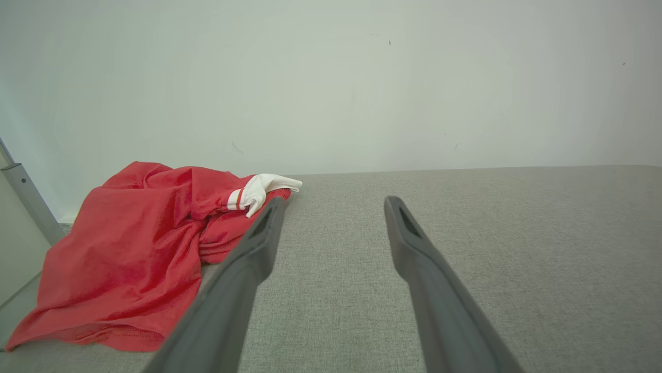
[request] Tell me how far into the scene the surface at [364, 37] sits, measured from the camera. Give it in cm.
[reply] Somewhere near 53 centimetres.
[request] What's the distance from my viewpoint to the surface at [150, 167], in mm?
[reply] I'd say 329 millimetres.
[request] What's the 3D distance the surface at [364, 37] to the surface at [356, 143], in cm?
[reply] Roughly 23 centimetres in a straight line.
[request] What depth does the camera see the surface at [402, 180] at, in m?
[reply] The surface at [402, 180] sits about 0.43 metres away.
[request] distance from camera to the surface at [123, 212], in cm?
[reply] Close to 26 centimetres.
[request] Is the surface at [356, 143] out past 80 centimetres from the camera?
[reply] No.
